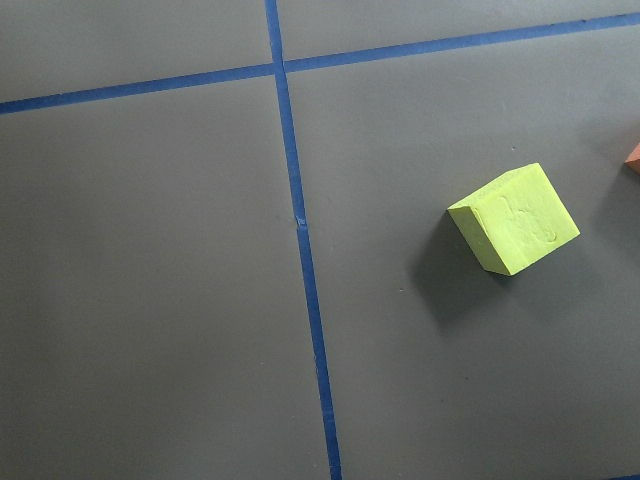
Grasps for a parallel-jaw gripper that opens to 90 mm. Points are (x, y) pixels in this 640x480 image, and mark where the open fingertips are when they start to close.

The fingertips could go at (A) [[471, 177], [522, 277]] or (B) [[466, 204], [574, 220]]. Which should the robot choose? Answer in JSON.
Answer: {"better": "A", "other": "finger_hits_object"}

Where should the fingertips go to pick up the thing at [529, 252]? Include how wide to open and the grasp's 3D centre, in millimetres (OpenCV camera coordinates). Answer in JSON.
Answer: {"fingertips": [[482, 173], [530, 270]], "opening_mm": 86, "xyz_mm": [147, -16, 368]}

